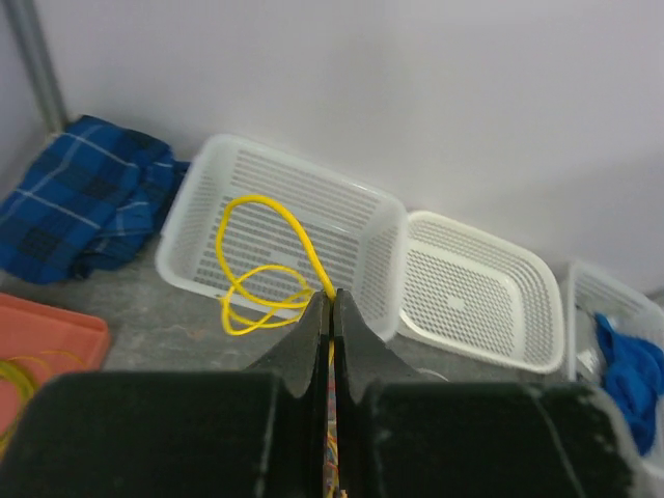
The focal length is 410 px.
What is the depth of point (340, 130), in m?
0.614
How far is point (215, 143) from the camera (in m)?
0.620
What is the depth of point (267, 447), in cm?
3.4
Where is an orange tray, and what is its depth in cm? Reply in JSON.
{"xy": [33, 327], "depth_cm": 52.2}
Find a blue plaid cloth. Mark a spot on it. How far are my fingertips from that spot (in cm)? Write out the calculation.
Where the fingertips would meet: at (333, 301), depth ≈ 14.9 cm
Blue plaid cloth: at (95, 194), depth ≈ 55.2 cm
Ahead = object depth - fingertip depth = 55.2 - 14.9 = 40.3 cm
Right of the fingertips ≈ -33.0 cm
Down from the fingertips ≈ -9.6 cm
Distance = √(ahead² + right² + down²) = √(40.3² + (-33.0)² + (-9.6)²) = 53.0 cm
